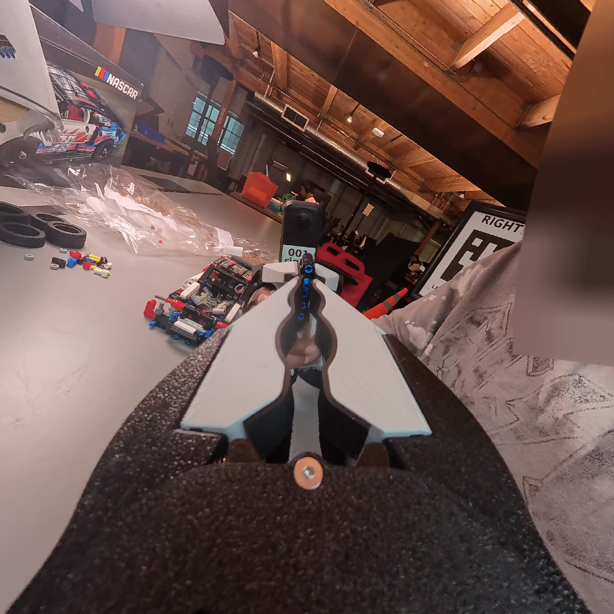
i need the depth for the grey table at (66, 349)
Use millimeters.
235 millimeters.
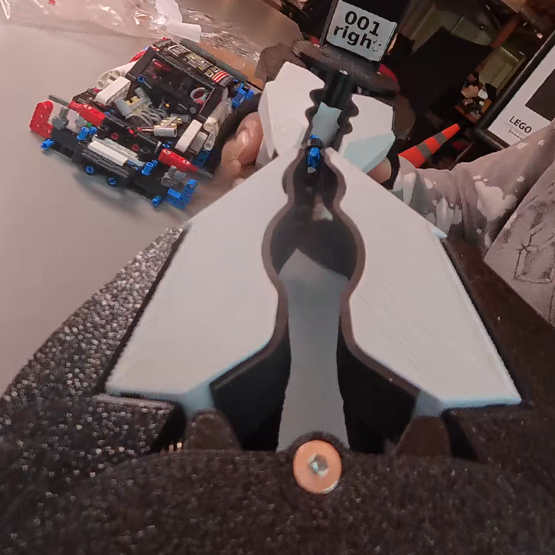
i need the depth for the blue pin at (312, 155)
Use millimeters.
126 millimeters.
